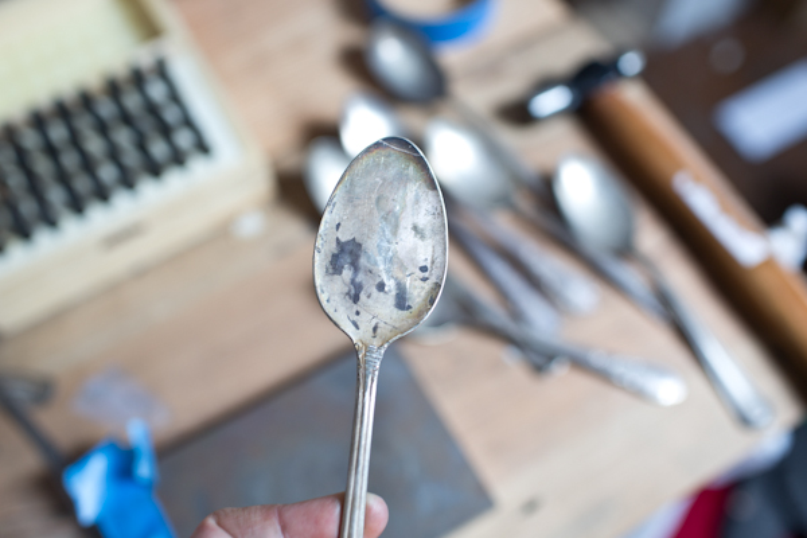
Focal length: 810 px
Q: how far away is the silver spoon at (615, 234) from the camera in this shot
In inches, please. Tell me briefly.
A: 13.1 inches or so.
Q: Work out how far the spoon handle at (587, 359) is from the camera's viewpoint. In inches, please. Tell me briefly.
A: Roughly 12.4 inches from the viewpoint.
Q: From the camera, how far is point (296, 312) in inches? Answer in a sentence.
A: The camera is 12.8 inches from point (296, 312).
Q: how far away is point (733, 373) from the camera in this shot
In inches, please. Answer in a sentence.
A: Its depth is about 12.5 inches.
